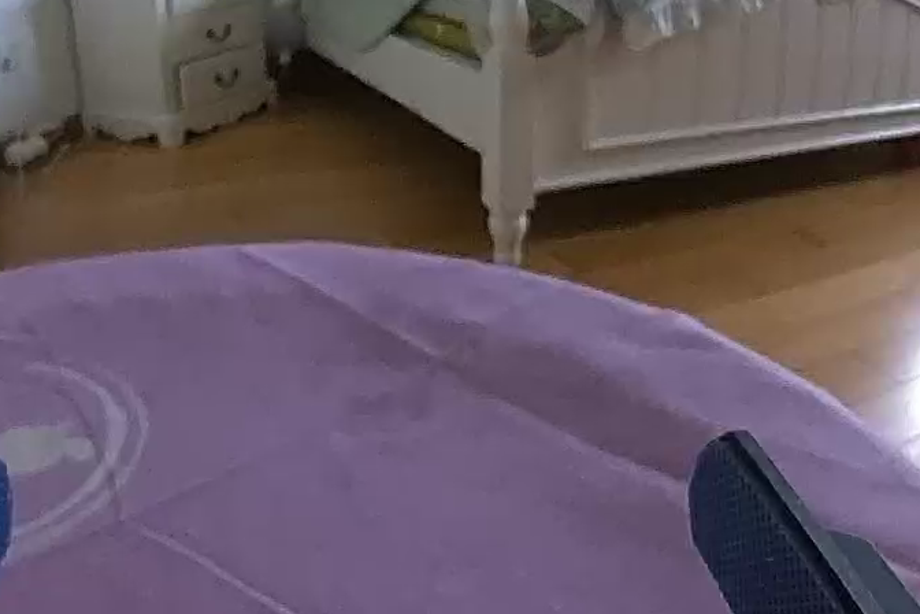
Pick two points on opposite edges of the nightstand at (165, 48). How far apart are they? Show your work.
Physical size ≈ 68.1 cm
Endpoints: (70, 56), (269, 41)
Size in the image = √((269 - 70)² + (56 - 41)²) = 200 px
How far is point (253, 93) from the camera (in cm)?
288.9
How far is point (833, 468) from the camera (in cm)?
24.3
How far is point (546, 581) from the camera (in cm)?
22.8
